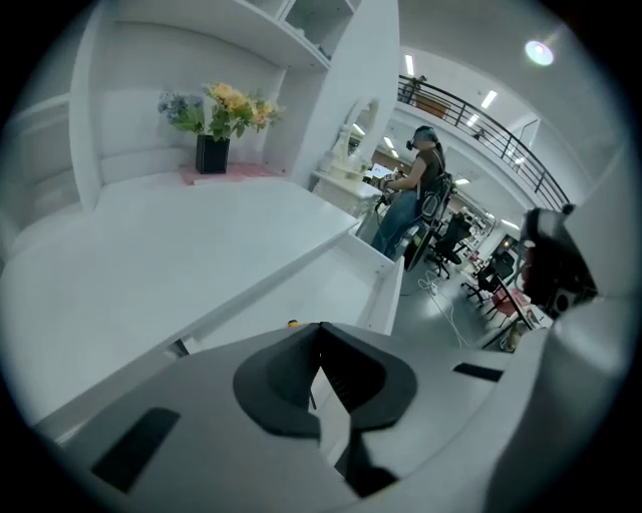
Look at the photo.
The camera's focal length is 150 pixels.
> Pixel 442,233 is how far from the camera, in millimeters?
2662 millimeters.
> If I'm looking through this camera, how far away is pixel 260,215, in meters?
0.344 meters.
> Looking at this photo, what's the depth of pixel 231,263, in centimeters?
21.5 centimeters.
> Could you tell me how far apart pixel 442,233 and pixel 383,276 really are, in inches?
126.7 inches.
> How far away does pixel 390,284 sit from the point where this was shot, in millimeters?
420 millimeters.
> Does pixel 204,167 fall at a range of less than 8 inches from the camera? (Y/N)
N.
